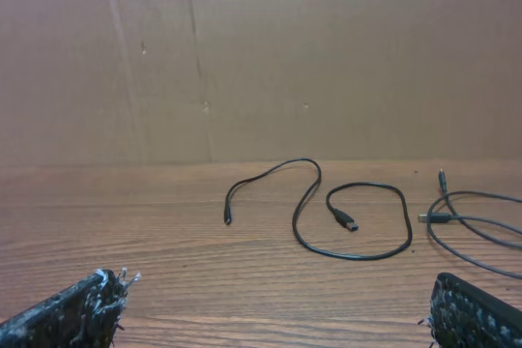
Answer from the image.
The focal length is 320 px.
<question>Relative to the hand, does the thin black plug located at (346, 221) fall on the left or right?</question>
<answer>My answer: right.</answer>
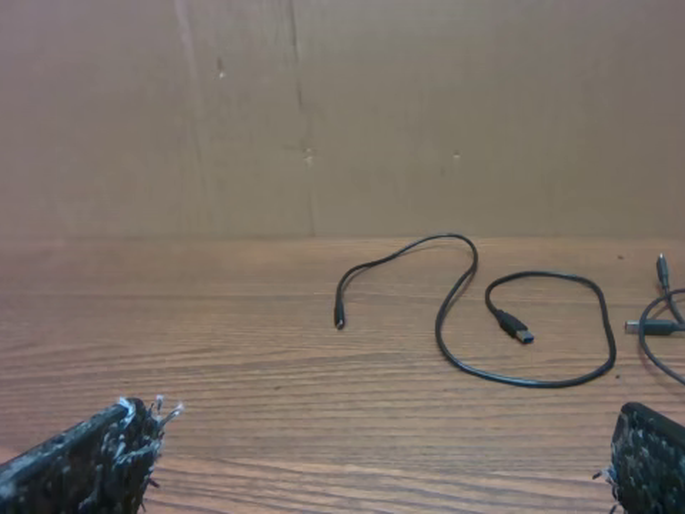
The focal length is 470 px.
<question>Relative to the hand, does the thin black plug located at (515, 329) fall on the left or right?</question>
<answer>My answer: right.</answer>
